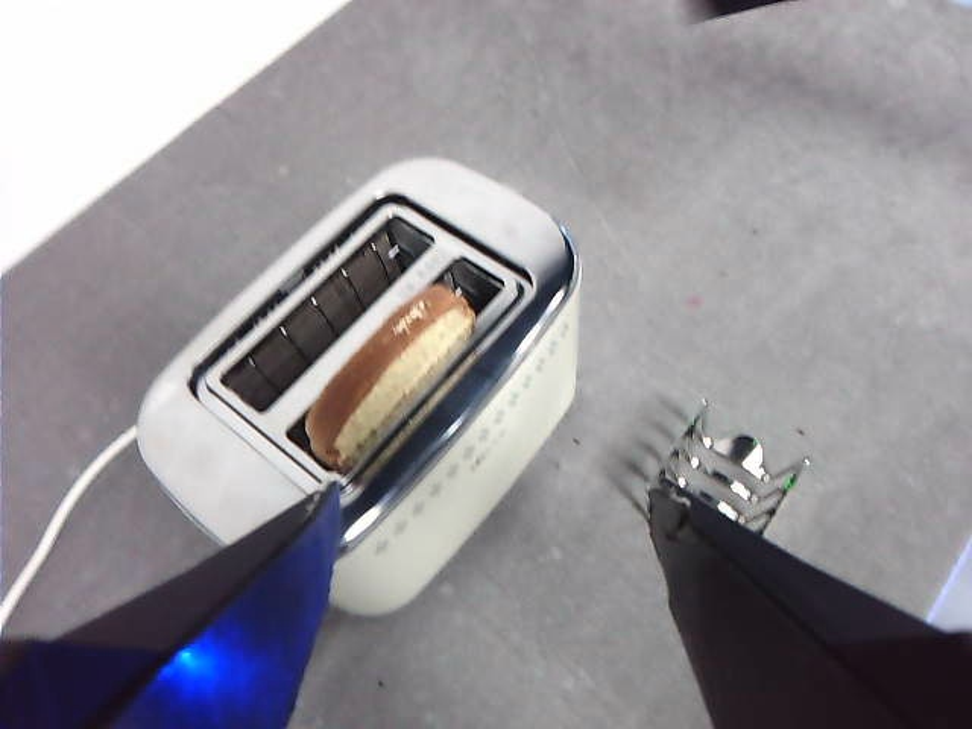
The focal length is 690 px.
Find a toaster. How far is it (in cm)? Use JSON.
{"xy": [454, 500], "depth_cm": 40.5}
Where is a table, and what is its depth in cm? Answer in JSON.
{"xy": [790, 228], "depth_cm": 60.0}
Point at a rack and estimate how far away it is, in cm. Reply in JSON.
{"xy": [731, 473], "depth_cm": 50.3}
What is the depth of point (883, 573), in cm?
46.6
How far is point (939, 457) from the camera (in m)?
0.50
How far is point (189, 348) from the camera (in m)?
0.39
